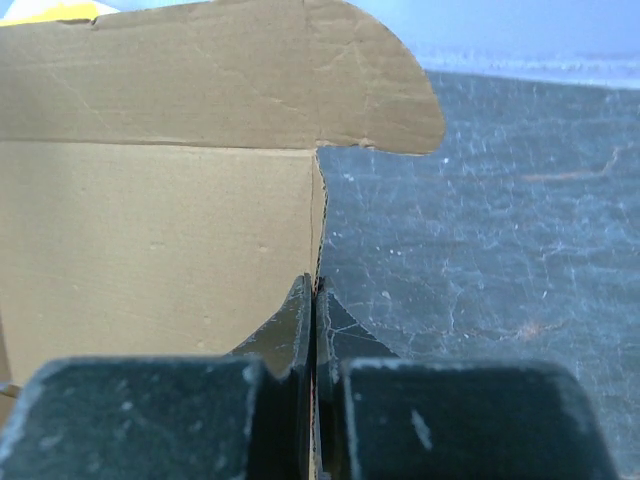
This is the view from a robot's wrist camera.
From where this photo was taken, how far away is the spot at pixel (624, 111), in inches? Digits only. 17.0
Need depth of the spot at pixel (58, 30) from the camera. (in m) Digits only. 0.171
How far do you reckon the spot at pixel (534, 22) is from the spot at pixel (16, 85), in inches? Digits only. 20.1
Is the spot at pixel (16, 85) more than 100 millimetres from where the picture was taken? yes
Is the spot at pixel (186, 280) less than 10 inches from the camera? yes
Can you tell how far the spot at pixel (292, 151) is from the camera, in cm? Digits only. 16.5
